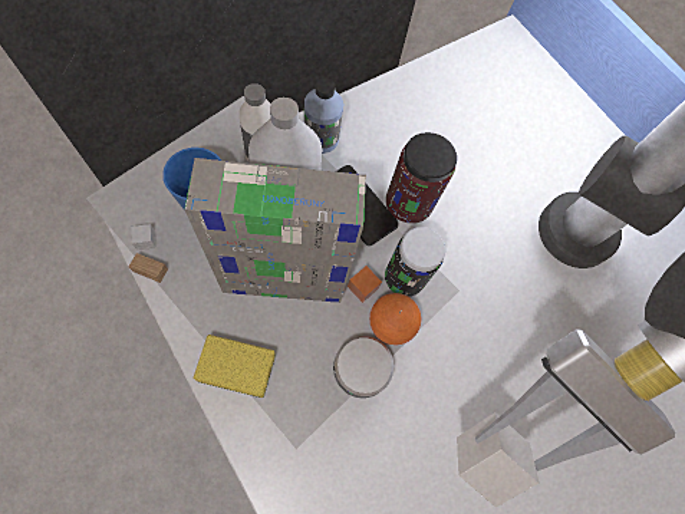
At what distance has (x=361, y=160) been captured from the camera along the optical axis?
0.881 m

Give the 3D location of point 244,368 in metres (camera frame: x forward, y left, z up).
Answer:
(0.701, 0.135, -0.154)

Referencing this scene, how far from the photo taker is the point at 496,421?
0.534 m

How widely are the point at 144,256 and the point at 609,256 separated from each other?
2.407 feet

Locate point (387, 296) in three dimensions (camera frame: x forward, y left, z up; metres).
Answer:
(0.734, -0.065, -0.057)

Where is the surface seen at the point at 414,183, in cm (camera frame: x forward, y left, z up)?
(72.4, -10.4, 10.7)

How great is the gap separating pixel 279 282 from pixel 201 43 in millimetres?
621

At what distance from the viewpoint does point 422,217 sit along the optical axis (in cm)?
82.5

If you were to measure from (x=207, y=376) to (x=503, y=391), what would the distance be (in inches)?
17.02

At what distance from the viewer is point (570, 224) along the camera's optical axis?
808mm

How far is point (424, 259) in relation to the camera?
680 mm

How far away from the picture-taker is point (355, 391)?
703mm

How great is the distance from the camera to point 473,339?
783 millimetres

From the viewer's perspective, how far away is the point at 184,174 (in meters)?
0.764

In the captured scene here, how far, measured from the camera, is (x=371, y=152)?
888 millimetres

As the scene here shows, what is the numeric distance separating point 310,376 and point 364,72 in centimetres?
103.1

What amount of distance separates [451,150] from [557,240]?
0.250m

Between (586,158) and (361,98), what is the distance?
1.411ft
